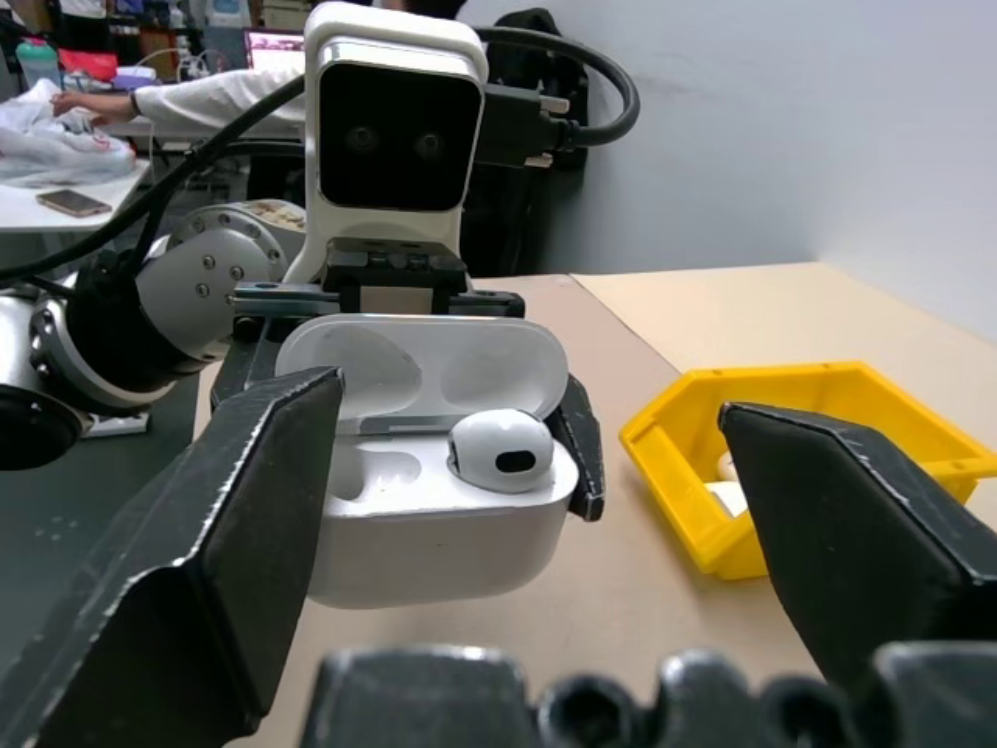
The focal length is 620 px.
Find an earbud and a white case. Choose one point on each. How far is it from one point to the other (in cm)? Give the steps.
Earbud: at (500, 448), depth ≈ 10.6 cm
White case: at (410, 533), depth ≈ 10.6 cm
Gap across the image ≈ 2.1 cm
Depth gap = 10.6 - 10.6 = 0.0 cm
Straight-line distance = √(gap across the image² + depth gap²) = √(2.1² + 0.0²) = 2.1 cm
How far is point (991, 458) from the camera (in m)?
0.322
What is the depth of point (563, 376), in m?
0.148
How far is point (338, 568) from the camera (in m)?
0.107
